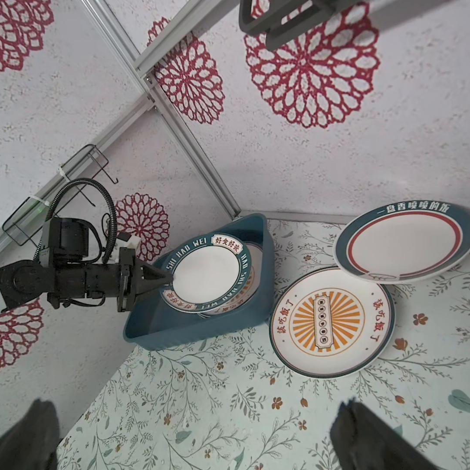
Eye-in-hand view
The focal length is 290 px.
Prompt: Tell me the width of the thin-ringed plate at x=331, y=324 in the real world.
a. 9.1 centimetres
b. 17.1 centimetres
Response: b

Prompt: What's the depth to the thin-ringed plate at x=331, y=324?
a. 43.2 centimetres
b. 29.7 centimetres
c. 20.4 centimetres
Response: a

